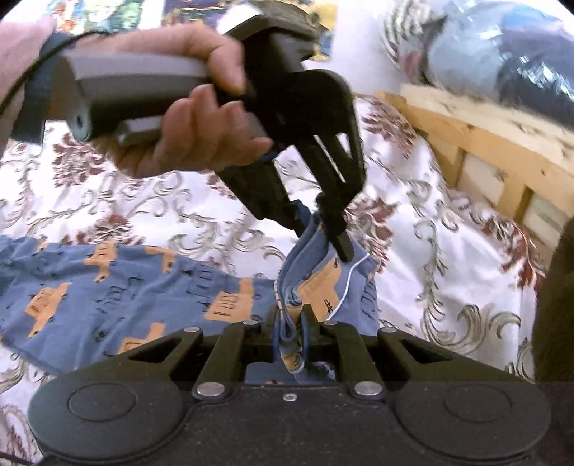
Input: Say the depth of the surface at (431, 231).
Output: 29.8 centimetres.
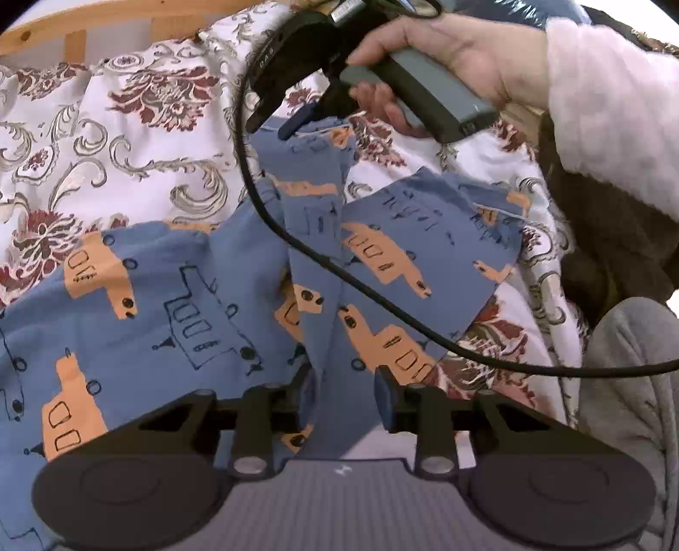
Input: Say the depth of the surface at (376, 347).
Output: 19.4 centimetres.
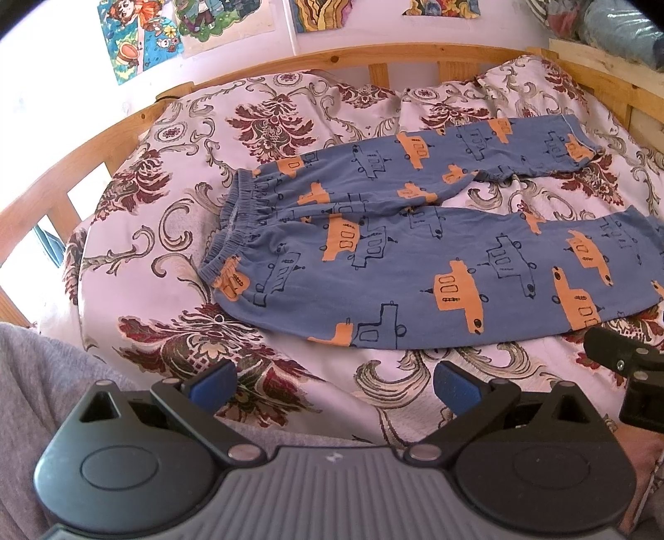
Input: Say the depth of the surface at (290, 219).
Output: 38.1 centimetres.
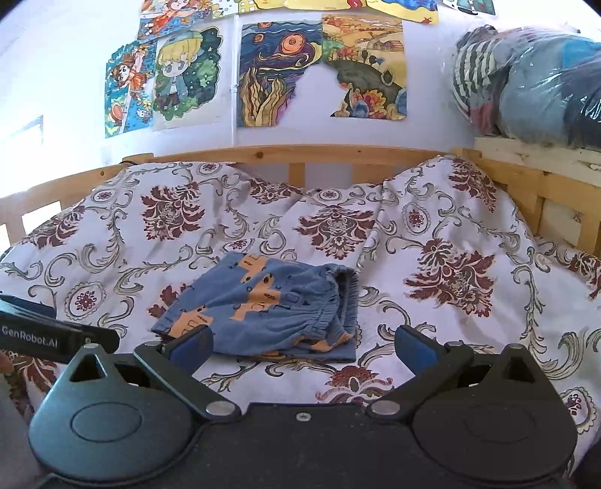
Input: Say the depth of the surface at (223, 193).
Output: 65.9 centimetres.
